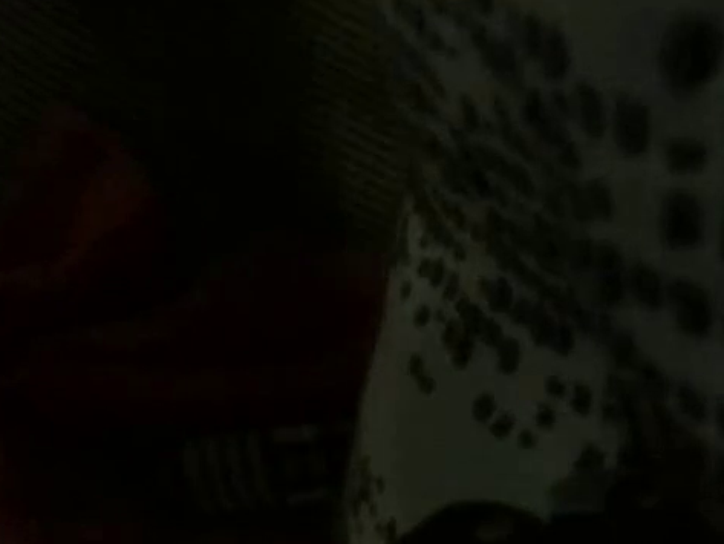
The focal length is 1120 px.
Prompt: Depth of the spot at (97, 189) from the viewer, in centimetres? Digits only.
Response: 43.6

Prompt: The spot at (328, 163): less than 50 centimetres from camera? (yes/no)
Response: Yes.

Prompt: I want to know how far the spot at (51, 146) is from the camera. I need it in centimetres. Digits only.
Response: 44.7

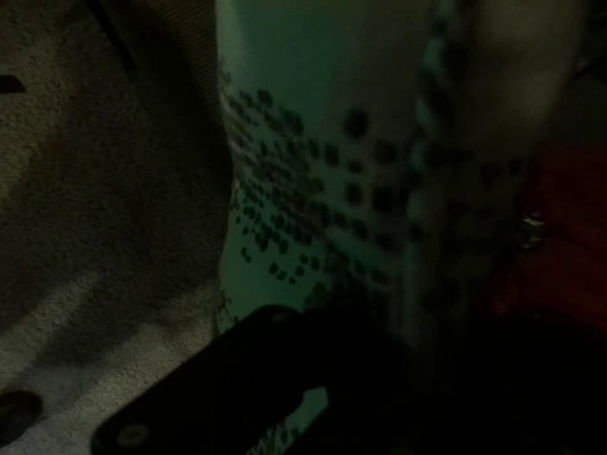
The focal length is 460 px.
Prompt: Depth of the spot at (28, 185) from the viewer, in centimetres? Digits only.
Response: 99.7

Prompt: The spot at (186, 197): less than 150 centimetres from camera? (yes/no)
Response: Yes.

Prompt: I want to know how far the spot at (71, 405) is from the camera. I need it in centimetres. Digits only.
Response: 118.7

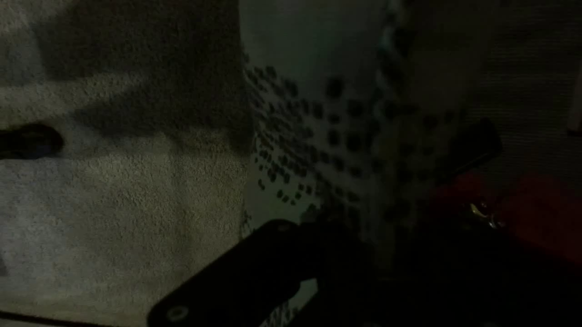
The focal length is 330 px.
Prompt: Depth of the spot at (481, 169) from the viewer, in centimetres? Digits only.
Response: 49.6

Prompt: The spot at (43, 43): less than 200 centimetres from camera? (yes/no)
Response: Yes.

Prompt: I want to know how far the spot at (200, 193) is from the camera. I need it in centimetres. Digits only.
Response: 108.5

